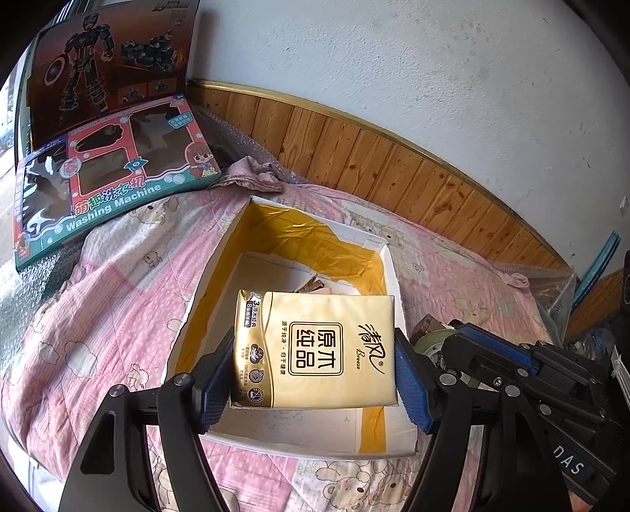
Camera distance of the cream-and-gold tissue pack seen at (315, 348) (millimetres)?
~96 mm

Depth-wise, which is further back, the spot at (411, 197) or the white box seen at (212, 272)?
the spot at (411, 197)

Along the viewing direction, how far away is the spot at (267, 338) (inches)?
~3.8 in

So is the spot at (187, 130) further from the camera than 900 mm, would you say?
nope

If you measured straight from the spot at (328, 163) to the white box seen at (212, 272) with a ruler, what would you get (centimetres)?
~48.7 cm

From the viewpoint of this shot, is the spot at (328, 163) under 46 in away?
yep

